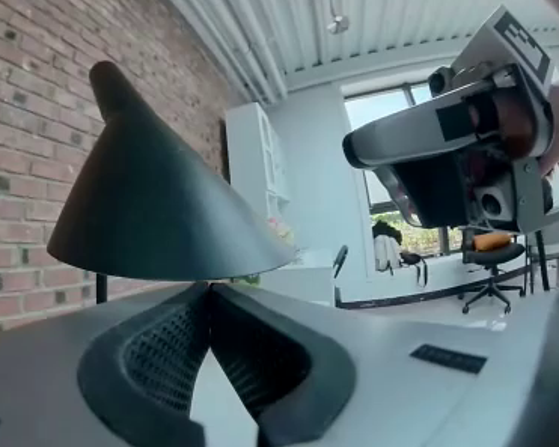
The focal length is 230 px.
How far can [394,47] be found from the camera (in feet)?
7.636

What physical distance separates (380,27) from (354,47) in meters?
0.385

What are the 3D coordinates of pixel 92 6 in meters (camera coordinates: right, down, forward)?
(-0.649, -0.806, 0.410)

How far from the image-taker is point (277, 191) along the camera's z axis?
1826 millimetres

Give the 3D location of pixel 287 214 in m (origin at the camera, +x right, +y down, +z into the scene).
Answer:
(0.084, -0.097, 2.584)

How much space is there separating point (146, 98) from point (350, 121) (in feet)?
7.829

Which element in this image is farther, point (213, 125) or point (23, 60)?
point (213, 125)

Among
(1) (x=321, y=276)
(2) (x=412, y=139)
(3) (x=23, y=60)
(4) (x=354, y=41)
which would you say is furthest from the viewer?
(4) (x=354, y=41)

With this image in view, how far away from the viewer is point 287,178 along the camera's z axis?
249.3 centimetres

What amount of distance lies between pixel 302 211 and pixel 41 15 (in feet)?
8.355

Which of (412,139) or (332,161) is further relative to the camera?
(332,161)

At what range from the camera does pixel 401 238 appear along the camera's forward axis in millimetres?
2678

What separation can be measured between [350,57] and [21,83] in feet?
10.433

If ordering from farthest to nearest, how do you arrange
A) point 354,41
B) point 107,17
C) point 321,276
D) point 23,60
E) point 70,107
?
point 354,41
point 321,276
point 107,17
point 70,107
point 23,60

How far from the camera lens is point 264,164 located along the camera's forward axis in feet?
4.876

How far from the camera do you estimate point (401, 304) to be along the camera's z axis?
97.99 inches

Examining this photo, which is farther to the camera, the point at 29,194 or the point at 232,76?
the point at 232,76

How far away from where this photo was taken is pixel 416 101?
105.11 inches

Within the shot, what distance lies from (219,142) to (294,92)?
5.413ft

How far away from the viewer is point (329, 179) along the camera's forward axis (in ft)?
8.415

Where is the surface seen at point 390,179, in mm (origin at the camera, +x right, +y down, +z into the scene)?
(87, -30, 176)

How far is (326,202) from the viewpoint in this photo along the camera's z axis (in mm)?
2562

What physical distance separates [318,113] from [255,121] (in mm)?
1412
